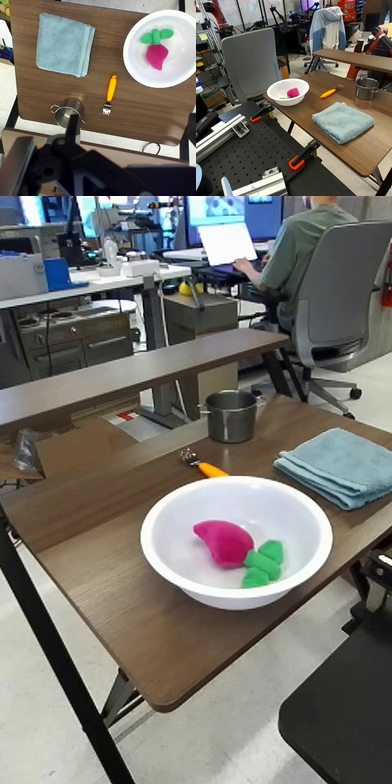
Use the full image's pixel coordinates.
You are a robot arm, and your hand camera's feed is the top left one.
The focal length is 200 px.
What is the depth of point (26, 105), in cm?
74.8
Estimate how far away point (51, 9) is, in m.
0.572
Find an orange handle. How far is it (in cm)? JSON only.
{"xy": [112, 88], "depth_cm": 65.7}
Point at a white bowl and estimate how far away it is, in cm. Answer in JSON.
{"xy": [187, 63], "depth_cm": 54.8}
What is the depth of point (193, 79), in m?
0.621
